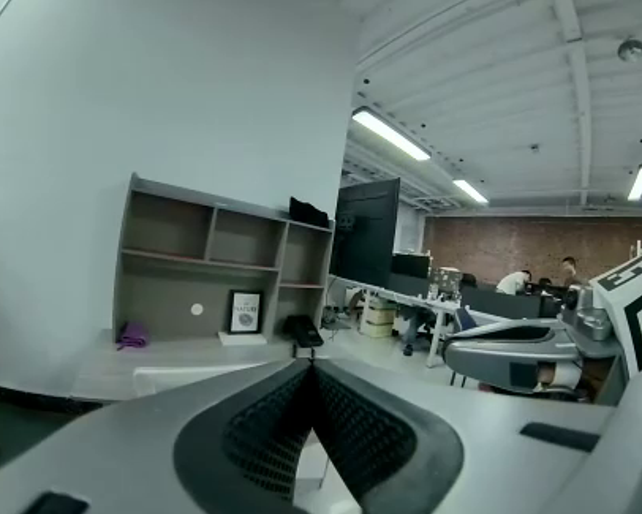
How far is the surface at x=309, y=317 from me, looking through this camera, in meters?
1.234 m.

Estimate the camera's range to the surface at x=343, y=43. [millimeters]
1213 mm.

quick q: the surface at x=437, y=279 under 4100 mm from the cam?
Yes.

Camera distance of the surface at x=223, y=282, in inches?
39.5 in.

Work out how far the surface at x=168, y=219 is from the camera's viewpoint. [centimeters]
83.1 cm.

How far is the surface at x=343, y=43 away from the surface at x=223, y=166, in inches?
46.7 in.

